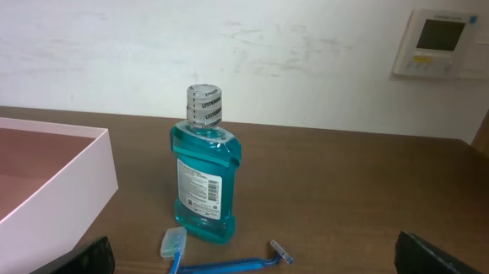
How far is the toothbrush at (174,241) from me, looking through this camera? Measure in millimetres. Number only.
301
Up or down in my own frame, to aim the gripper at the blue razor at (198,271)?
down
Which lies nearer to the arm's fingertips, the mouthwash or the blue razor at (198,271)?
mouthwash
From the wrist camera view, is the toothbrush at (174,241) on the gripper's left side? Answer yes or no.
Yes.
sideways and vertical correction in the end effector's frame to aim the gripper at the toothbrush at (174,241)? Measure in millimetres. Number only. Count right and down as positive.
(-78, 145)
